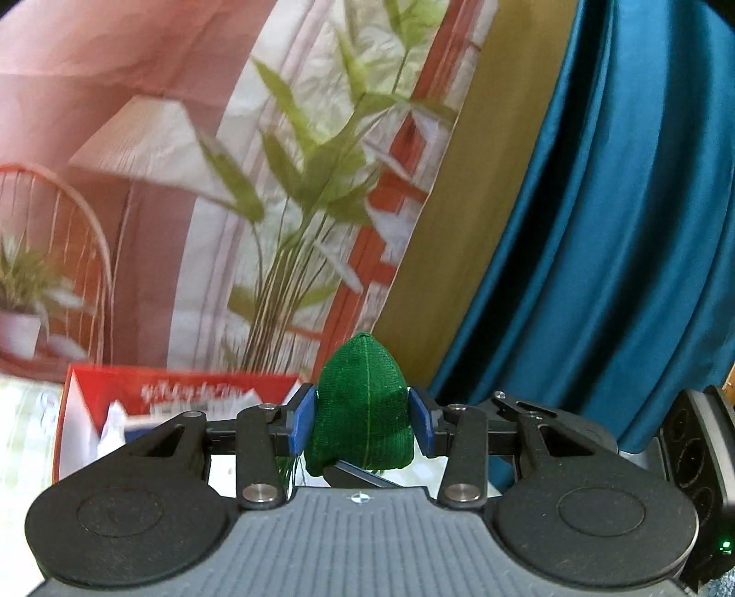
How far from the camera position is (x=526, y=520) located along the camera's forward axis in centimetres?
4.8

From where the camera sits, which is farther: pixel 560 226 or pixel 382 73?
pixel 560 226

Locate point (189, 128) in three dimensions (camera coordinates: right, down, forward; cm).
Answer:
(-24.8, -25.7, 40.0)

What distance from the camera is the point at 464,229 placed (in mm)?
711

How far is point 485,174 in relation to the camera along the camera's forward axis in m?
0.68

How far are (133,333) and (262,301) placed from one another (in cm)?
24.3

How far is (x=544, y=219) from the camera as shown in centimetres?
68.8

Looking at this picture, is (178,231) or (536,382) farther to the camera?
(536,382)

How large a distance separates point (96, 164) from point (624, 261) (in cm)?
83.7

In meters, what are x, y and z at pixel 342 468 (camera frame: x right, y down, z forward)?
(-0.008, 0.069, 0.133)

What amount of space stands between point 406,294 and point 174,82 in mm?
585

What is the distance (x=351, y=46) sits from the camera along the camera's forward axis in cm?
43.4

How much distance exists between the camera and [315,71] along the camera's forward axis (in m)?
0.43

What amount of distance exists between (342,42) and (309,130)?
0.538 feet

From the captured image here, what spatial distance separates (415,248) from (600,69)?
0.58 metres

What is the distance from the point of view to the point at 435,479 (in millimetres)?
510

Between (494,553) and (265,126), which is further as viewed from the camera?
(265,126)

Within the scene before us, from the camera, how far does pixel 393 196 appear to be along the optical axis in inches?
23.25

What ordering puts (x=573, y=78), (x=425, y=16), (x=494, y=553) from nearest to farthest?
(x=494, y=553)
(x=425, y=16)
(x=573, y=78)

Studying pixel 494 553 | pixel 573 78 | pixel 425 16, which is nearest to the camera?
pixel 494 553

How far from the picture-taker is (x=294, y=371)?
2.168ft

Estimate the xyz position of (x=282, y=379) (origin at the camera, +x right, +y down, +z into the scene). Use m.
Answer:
(-0.104, 0.097, 0.439)

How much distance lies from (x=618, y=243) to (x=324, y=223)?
1.648 feet
